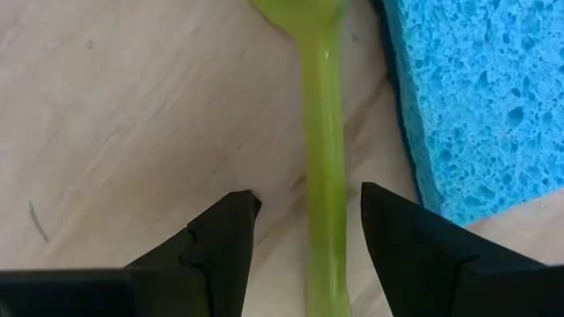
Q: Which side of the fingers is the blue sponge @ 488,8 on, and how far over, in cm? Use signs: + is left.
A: -5.2
